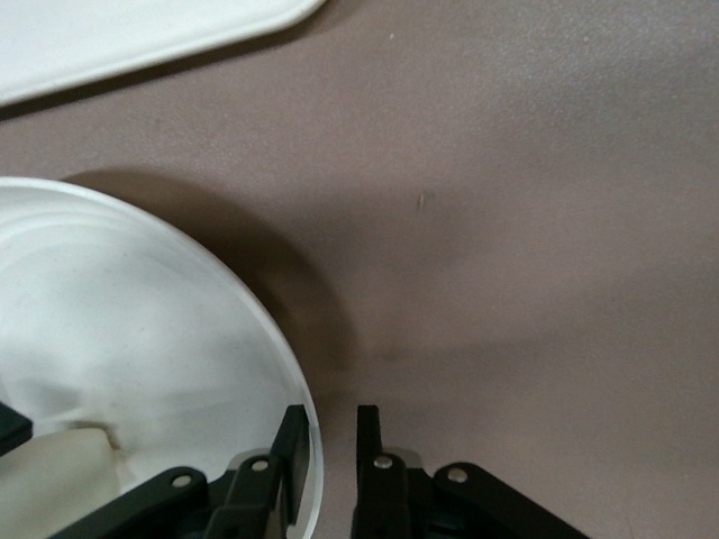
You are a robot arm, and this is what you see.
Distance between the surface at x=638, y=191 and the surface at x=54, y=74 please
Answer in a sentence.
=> The actual distance between the surface at x=638, y=191 and the surface at x=54, y=74 is close to 19.1 centimetres.
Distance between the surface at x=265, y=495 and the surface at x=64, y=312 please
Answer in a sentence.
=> The actual distance between the surface at x=265, y=495 and the surface at x=64, y=312 is close to 11.8 centimetres.
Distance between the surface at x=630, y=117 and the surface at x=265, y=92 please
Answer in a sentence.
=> The actual distance between the surface at x=630, y=117 and the surface at x=265, y=92 is close to 11.3 centimetres.
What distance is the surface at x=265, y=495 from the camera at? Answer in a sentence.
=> The camera sees the surface at x=265, y=495 at a depth of 10.2 centimetres.
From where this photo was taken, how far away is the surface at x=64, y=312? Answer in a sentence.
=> From where the picture was taken, the surface at x=64, y=312 is about 16.6 centimetres away.
